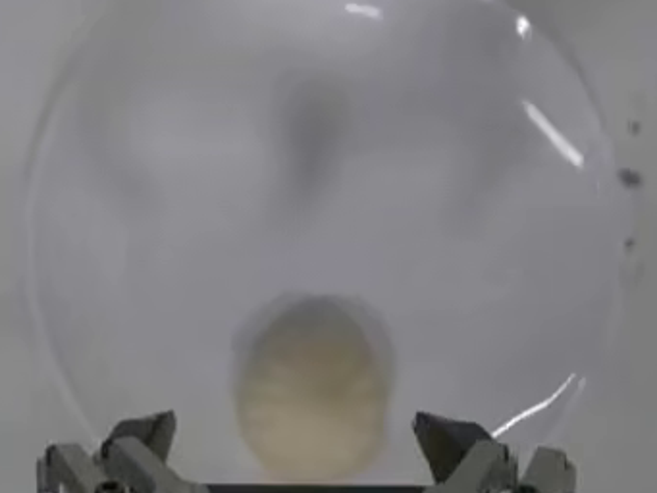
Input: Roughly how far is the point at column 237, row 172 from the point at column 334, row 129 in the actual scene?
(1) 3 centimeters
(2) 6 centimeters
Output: 2
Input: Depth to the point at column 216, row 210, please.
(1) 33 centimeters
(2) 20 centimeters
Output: 1
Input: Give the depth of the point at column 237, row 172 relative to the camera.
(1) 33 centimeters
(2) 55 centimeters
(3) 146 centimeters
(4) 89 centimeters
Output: 1
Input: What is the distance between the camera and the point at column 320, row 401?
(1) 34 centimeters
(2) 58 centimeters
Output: 1
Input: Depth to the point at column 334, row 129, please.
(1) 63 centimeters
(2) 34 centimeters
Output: 2
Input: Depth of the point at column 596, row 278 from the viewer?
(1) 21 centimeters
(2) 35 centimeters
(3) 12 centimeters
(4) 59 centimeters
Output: 2
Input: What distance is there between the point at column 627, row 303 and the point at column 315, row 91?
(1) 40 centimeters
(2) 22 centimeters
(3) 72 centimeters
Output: 2
